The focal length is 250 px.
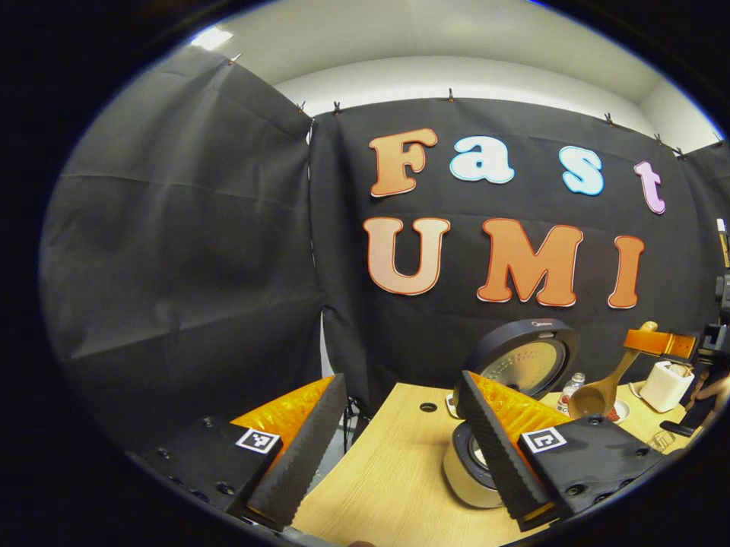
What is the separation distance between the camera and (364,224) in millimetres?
914

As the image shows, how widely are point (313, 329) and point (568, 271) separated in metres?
1.010

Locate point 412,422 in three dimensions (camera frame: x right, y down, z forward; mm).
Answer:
(123, 507, 587)

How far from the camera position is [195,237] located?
0.517 m

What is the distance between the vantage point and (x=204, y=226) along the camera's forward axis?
542 mm

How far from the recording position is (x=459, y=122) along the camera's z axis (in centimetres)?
71.9

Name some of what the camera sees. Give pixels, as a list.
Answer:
- wooden table (398, 472)
- toaster (665, 384)
- rice cooker (471, 472)
- wooden spoon (597, 393)

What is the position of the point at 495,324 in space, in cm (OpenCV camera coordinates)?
(44.1, 20.1, 72.6)

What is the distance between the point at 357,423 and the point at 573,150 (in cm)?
177.9

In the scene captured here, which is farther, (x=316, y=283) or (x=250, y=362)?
(x=316, y=283)

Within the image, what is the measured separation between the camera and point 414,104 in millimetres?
783

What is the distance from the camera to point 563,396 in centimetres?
42.0

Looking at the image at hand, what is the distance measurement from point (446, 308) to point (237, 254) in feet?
2.344

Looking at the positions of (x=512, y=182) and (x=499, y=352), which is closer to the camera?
(x=499, y=352)

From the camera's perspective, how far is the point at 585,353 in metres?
0.570

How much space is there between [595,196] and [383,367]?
1.198 meters

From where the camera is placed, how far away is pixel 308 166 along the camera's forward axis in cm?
97.8

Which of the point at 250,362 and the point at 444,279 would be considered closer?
the point at 250,362
